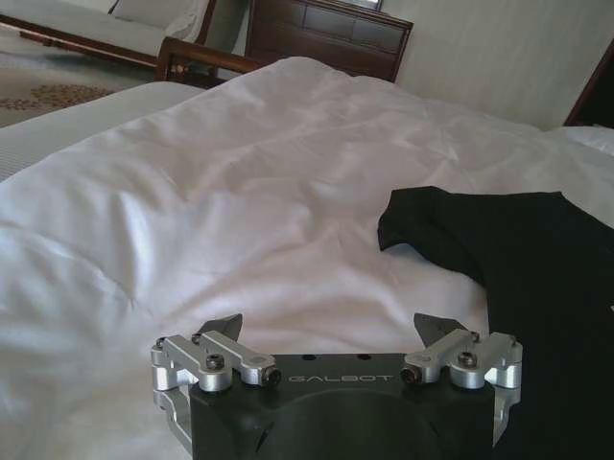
* **range to the spot at <424, 65>:** 10.3 feet
* **farther from lens, the spot at <20, 222> or the spot at <463, 97>:** the spot at <463, 97>
* **depth diff the spot at <588, 18> - the spot at <250, 202>:** 8.3 feet
* **the spot at <64, 38> depth from viewpoint:** 8.7 feet
* **camera range to the spot at <334, 21>:** 8.7 feet
* **the spot at <588, 18> to the spot at <64, 38> straight line:** 12.7 feet
